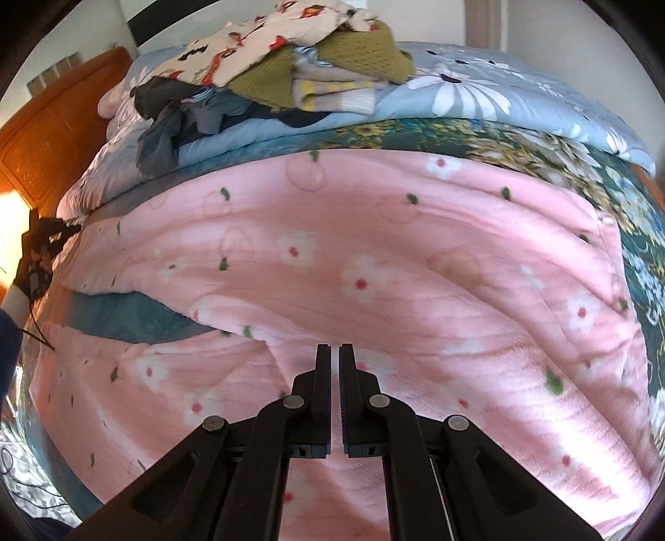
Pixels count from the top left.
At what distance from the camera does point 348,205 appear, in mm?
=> 224
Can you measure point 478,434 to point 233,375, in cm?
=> 15
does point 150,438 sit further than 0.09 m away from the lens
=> yes
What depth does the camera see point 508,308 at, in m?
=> 0.14
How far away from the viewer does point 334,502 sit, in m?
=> 0.11
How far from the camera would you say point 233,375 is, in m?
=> 0.16
